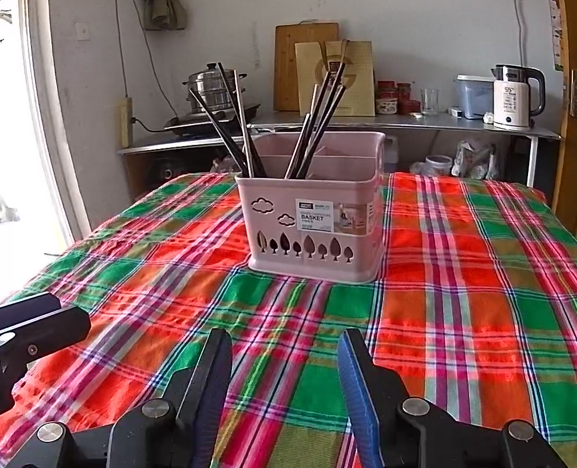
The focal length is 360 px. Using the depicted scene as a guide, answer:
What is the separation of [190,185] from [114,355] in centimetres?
49.9

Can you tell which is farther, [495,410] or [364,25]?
[364,25]

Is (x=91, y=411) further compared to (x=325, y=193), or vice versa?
(x=325, y=193)

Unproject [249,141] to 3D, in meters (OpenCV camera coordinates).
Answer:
(-0.044, -0.105, 0.399)

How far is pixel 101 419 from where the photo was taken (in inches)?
8.78

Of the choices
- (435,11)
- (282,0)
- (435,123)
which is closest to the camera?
(435,123)

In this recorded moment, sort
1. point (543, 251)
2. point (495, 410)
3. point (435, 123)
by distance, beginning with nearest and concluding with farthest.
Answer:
point (495, 410), point (543, 251), point (435, 123)

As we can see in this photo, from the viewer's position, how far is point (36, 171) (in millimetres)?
1287

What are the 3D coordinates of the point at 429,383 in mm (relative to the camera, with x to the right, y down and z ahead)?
(106, 110, 237)

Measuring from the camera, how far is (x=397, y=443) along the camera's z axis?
0.07 m

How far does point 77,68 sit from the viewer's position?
1.20 meters

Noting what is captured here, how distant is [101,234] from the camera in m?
0.54

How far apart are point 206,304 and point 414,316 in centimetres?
20.5

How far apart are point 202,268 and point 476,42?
5.379 ft

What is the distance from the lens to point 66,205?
4.420ft

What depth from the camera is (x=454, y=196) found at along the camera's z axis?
22.50 inches

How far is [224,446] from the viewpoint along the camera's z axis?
20.6 cm

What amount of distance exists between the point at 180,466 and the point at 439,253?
1.303 feet

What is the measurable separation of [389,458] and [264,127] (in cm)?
135.7

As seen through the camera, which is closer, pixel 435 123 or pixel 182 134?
pixel 435 123

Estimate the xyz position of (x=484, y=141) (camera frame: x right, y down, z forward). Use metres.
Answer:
(0.862, -0.418, 1.381)

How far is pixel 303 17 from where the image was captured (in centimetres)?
151.7

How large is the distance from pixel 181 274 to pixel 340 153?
233 mm
